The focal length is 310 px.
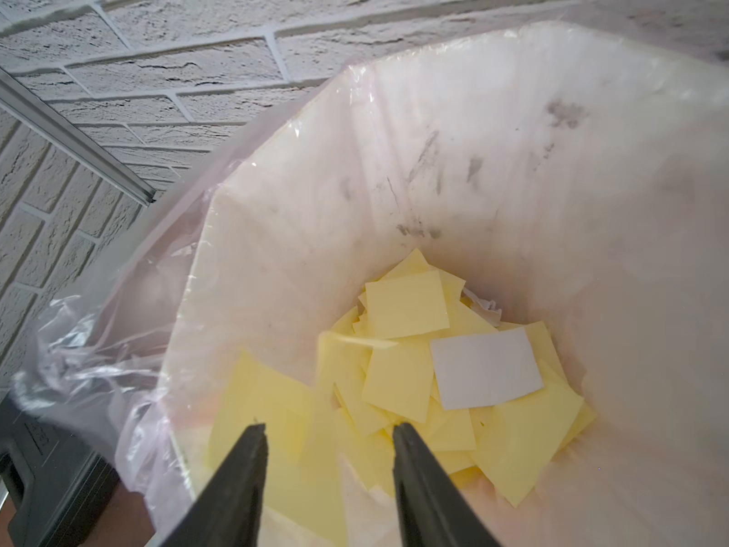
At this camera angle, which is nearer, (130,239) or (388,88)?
(130,239)

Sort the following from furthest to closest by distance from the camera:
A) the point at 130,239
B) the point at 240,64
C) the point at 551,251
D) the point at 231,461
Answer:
1. the point at 240,64
2. the point at 551,251
3. the point at 130,239
4. the point at 231,461

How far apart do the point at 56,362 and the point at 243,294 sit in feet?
0.257

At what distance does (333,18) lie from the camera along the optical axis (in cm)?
24.1

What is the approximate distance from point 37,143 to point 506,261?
72.1 cm

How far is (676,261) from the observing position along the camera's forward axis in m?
0.142

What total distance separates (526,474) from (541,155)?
18.5 centimetres

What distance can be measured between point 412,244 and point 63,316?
9.27 inches

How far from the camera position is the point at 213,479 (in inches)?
2.75

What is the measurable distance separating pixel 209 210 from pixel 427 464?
5.16 inches

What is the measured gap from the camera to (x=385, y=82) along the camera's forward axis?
163 mm

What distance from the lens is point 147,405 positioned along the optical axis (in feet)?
0.356

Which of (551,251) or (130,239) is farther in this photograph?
(551,251)

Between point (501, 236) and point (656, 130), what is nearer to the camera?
point (656, 130)

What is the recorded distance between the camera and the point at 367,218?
23.8 centimetres

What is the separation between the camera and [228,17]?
25.9 cm

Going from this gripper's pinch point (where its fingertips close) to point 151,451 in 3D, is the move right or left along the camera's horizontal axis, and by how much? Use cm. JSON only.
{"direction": "left", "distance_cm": 7.0}

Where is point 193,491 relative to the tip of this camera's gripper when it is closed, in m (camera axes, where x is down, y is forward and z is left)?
(0.018, 0.002, 0.048)

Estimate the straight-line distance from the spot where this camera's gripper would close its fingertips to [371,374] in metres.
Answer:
0.158

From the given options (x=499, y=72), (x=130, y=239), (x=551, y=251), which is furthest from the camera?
(x=551, y=251)

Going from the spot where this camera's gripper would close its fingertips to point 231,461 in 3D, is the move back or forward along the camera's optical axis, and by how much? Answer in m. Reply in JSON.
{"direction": "back", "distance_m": 0.021}

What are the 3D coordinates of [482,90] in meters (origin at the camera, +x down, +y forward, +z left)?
(-0.087, 0.162, -0.059)

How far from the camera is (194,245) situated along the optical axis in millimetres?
135

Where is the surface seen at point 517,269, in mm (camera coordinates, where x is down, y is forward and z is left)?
(-3, 246, -115)

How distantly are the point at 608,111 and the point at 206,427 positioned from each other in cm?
20.4

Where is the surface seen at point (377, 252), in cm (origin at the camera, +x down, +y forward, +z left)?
(-1.7, 27.3, -1.0)

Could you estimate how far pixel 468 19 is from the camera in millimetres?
222
